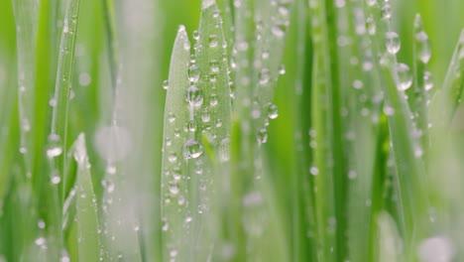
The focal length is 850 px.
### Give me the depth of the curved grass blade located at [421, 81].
0.113 m.

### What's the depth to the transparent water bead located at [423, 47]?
0.112 m.

